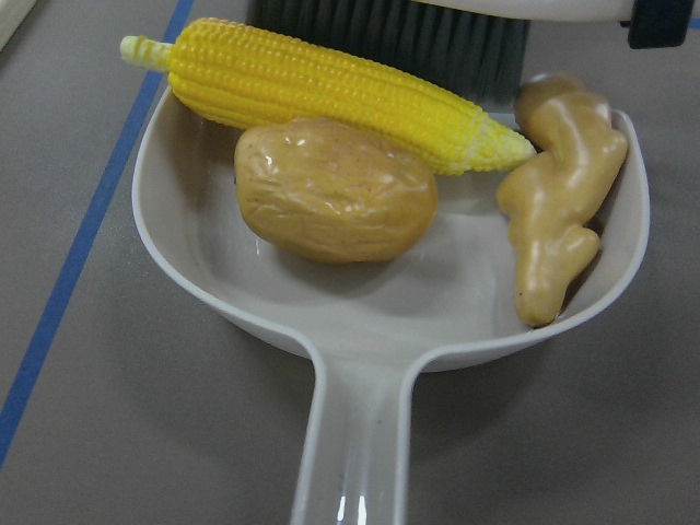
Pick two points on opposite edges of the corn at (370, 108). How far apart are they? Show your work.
True size ≈ 20.2 cm
Edge pixels: (120, 46), (533, 149)
Apparent size = √((533 - 120)² + (149 - 46)²) = 426 px
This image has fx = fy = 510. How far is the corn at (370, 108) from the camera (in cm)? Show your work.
Distance = focal length × true size / apparent size = 510 × 20.2 / 426 = 24.2 cm
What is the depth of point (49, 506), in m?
0.21
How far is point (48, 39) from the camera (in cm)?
31.8
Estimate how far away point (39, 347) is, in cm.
23.4
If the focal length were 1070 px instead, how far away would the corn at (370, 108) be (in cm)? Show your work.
Distance = focal length × true size / apparent size = 1070 × 20.2 / 426 = 50.7 cm
